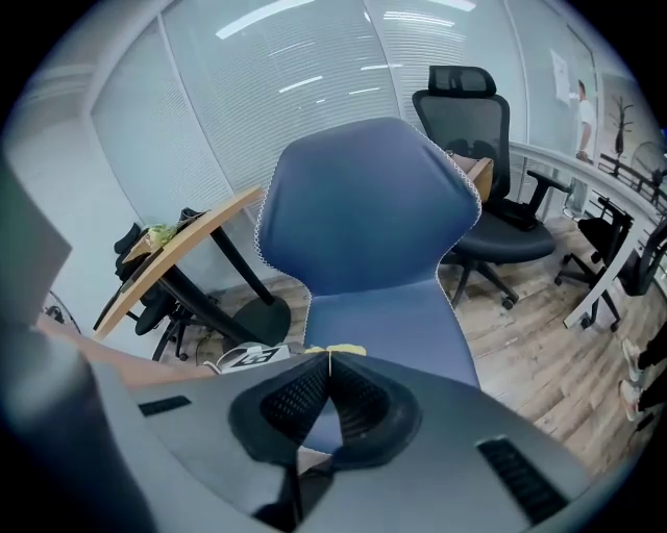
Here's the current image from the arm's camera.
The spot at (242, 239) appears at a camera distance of 1046 millimeters.
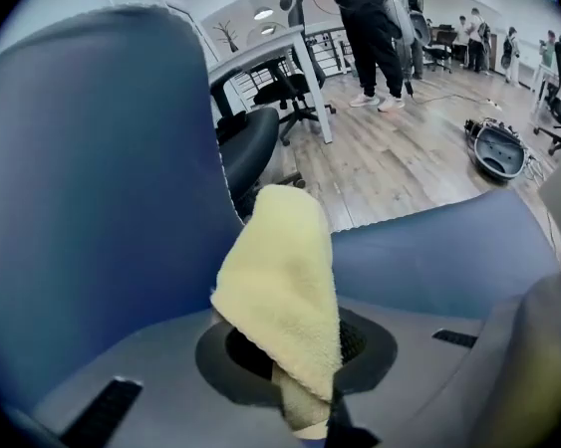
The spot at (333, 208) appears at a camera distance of 652 millimeters.
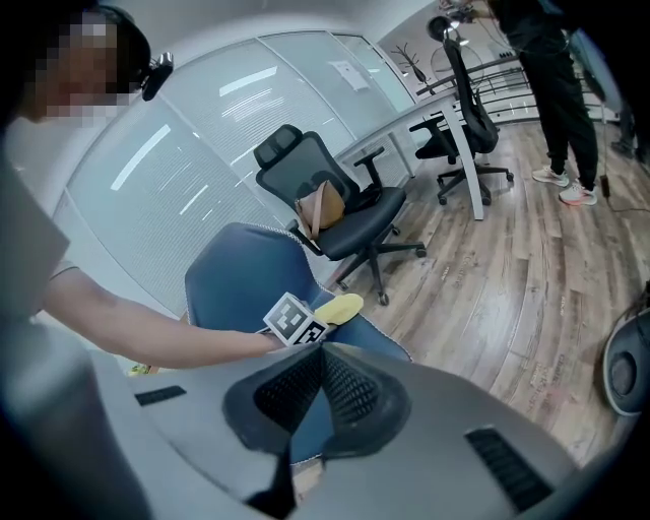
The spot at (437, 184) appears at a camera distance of 1167 millimeters.
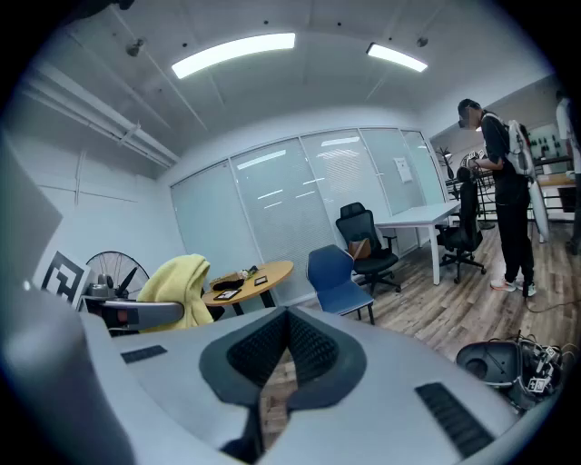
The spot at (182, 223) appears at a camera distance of 1660 millimeters.
